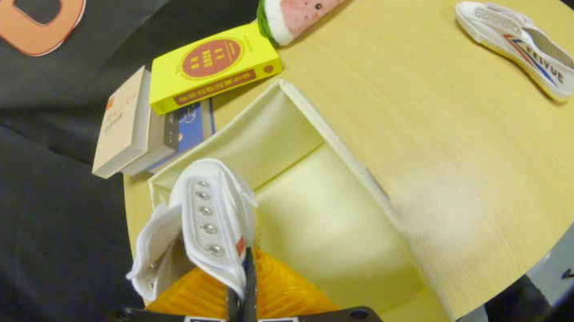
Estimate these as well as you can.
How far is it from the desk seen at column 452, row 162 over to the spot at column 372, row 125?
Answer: 13.1 cm
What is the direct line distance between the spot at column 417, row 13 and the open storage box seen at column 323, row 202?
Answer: 43.7 cm
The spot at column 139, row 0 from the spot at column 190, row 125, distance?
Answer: 44.9 cm
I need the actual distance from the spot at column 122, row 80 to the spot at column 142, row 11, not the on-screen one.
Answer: 24.8 cm
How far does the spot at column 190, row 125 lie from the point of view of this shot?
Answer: 45.9 cm
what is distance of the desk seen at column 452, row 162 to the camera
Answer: 27.5 cm
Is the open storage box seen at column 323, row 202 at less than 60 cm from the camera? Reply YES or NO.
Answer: YES
